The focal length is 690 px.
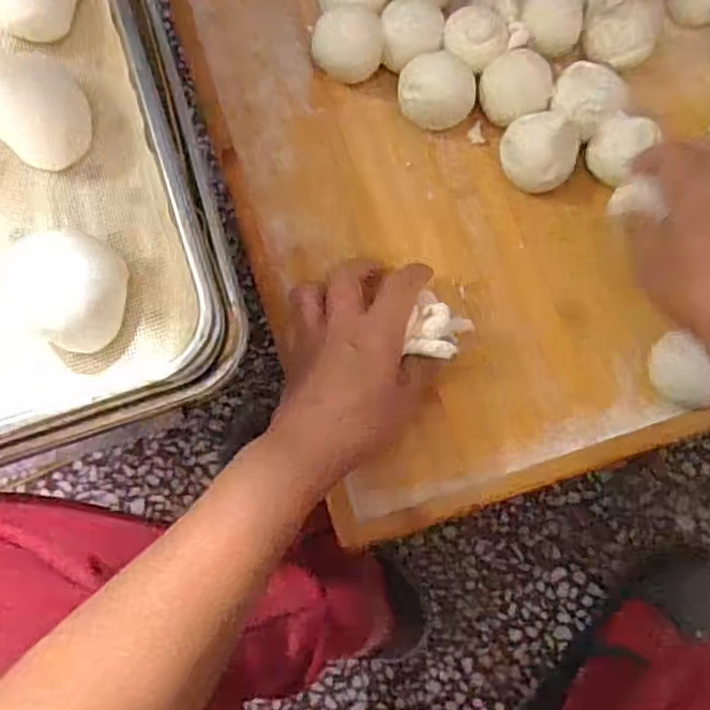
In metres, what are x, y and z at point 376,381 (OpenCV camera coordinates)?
(0.011, 0.014, 0.368)

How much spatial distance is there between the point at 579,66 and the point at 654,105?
0.267 feet

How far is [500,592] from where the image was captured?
2.114 ft

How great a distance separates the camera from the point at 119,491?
678 millimetres

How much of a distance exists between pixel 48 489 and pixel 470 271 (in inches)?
18.80

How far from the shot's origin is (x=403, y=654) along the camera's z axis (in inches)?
25.09

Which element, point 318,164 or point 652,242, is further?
point 318,164

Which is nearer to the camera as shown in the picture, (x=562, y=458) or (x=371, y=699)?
(x=562, y=458)

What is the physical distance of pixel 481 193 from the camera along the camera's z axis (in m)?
0.474

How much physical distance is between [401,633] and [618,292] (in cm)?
37.8

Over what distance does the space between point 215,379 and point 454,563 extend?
1.247 feet

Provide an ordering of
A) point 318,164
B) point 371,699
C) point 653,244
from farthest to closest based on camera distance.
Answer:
point 371,699 → point 318,164 → point 653,244

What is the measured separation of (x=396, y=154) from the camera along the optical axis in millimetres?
487

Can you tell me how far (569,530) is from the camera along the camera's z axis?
653mm

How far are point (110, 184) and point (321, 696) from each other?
19.05 inches

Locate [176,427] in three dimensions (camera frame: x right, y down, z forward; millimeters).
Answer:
(-177, 72, 686)

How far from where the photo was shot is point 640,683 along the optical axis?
0.491 meters

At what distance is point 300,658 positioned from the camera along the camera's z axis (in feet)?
1.556

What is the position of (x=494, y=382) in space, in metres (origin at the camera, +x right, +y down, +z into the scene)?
(0.090, 0.018, 0.448)

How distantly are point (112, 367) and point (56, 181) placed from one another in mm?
113

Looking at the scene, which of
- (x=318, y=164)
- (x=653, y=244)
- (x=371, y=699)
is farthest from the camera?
(x=371, y=699)

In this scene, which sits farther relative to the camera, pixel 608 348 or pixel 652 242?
pixel 608 348

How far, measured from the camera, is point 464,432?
44.1cm
